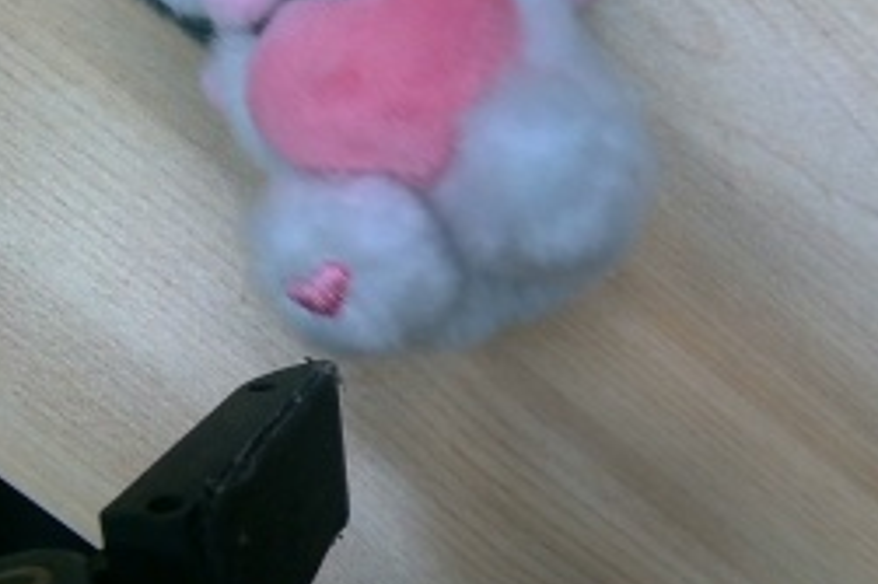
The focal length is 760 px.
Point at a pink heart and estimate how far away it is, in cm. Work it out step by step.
Location: (383, 57)
Opposite edges: (253, 75), (498, 75)
Apparent size = 498 − 253 = 245 px
Actual size ≈ 2.5 cm
Depth = focal length × actual size ÷ apparent size = 760 × 2.5 ÷ 245 = 7.8 cm
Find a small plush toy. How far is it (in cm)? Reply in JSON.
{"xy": [418, 92], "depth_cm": 7.6}
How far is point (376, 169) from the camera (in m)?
0.079
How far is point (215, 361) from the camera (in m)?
0.132
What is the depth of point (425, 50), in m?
0.076
